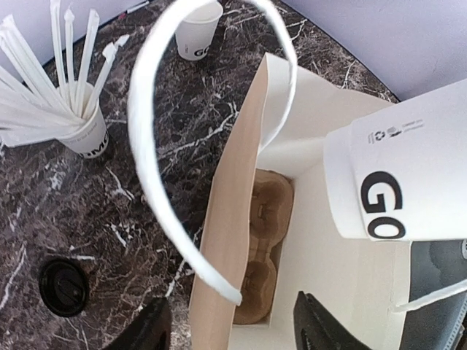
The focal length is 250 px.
Straight-line distance, gripper fingertips to the black lid at (63, 287)? -> 13.6in.
Relative to the claw's center line in the wrist camera, how far up or down is the lidless white cup at (195, 32)? -> 6.2in up in the tool frame.
Before grasping the lidless white cup at (195, 32), does the gripper need to go left? -> Yes.
